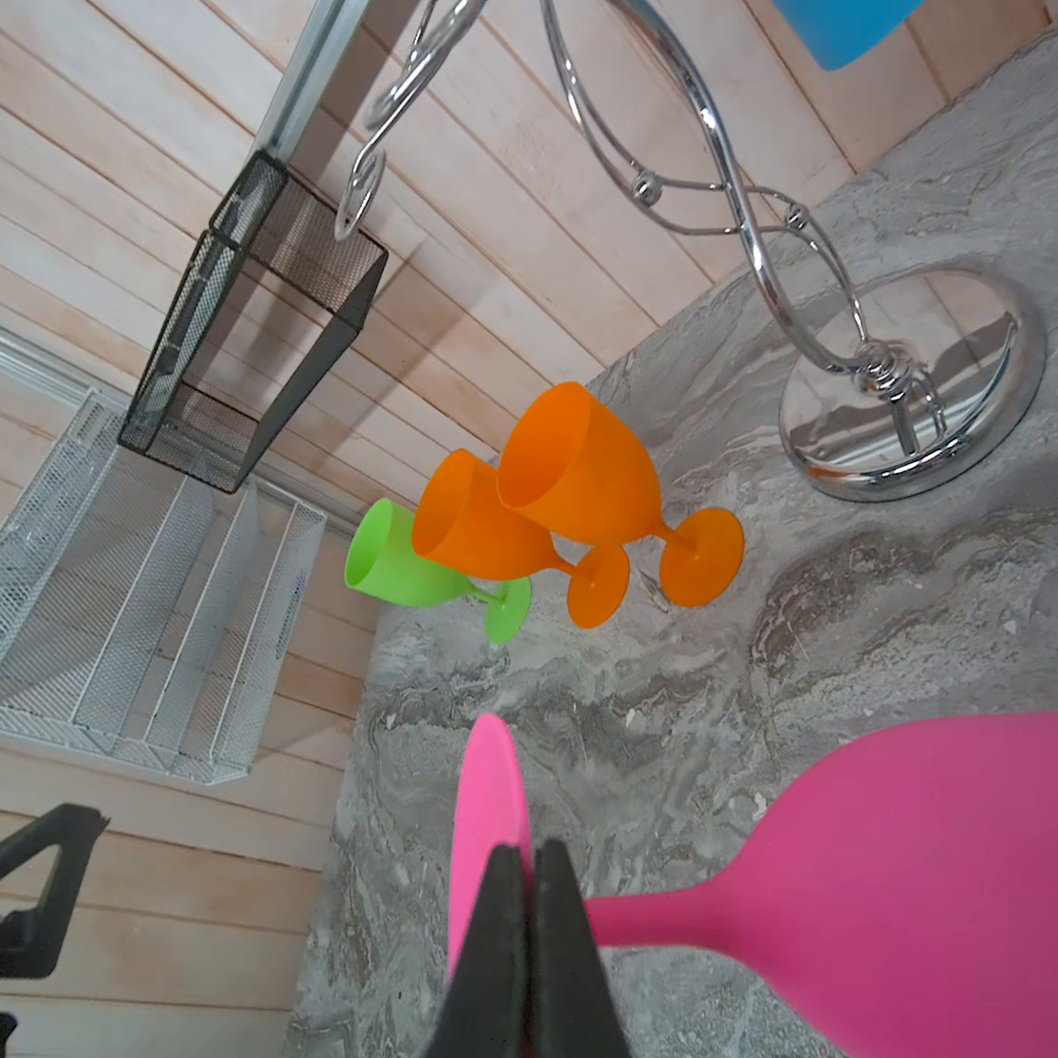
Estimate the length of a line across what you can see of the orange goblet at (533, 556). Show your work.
Real size: about 18.6 cm
Opposite edges: (424, 491), (616, 607)
Size in pixels = sqrt((616 - 424)^2 + (607 - 491)^2) = 224 px
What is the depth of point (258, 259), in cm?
61.0
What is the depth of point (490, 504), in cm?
44.2
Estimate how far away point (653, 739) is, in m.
0.431
